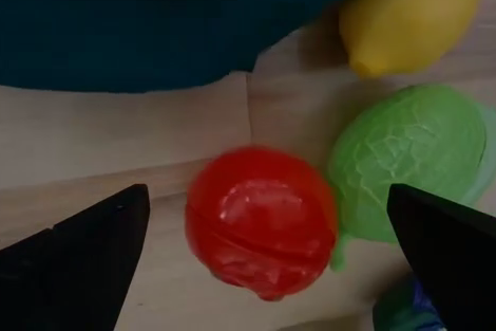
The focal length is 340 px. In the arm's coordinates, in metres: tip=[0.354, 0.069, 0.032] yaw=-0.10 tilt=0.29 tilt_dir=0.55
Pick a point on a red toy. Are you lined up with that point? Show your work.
Red toy: at (262, 219)
Where the gripper would land: (271, 203)
Offset right in the picture ≈ -0.004 m
Offset up in the picture ≈ -0.004 m
Picture right, in the arm's axes = (cos(yaw), sin(yaw)) = (cos(-0.10), sin(-0.10)) = (0.995, -0.100)
Picture up, in the arm's axes = (-sin(yaw), cos(yaw)) = (0.100, 0.995)
Move = offset right * picture right + offset up * picture up = -0.004 * (0.995, -0.100) + (-0.004) * (0.100, 0.995) = (-0.004, -0.004) m
Target = tip + move = (0.354, 0.069) + (-0.004, -0.004) = (0.350, 0.065) m
Length of the move = sqrt((-0.004)^2 + (-0.004)^2) = 0.006 m
Lined up (within 0.02 m)? 0.006 < 0.02, so yes
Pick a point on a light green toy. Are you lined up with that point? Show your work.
Light green toy: at (415, 162)
Where the gripper would land: (271, 203)
Offset right in the picture ≈ 0.049 m
Offset up in the picture ≈ 0.012 m
Picture right, in the arm's axes = (cos(yaw), sin(yaw)) = (cos(-0.10), sin(-0.10)) = (0.995, -0.100)
Picture up, in the arm's axes = (-sin(yaw), cos(yaw)) = (0.100, 0.995)
Move = offset right * picture right + offset up * picture up = 0.049 * (0.995, -0.100) + 0.012 * (0.100, 0.995) = (0.050, 0.007) m
Target = tip + move = (0.354, 0.069) + (0.050, 0.007) = (0.404, 0.076) m
Length of the move = sqrt(0.050^2 + 0.007^2) = 0.050 m
Lined up (within 0.02 m)? 0.050 >= 0.02, so no
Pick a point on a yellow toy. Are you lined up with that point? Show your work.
Yellow toy: at (411, 8)
Where the gripper would land: (271, 203)
Offset right in the picture ≈ 0.043 m
Offset up in the picture ≈ 0.061 m
Picture right, in the arm's axes = (cos(yaw), sin(yaw)) = (cos(-0.10), sin(-0.10)) = (0.995, -0.100)
Picture up, in the arm's axes = (-sin(yaw), cos(yaw)) = (0.100, 0.995)
Move = offset right * picture right + offset up * picture up = 0.043 * (0.995, -0.100) + 0.061 * (0.100, 0.995) = (0.049, 0.056) m
Target = tip + move = (0.354, 0.069) + (0.049, 0.056) = (0.403, 0.125) m
Length of the move = sqrt(0.049^2 + 0.056^2) = 0.074 m
Lined up (within 0.02 m)? 0.074 >= 0.02, so no
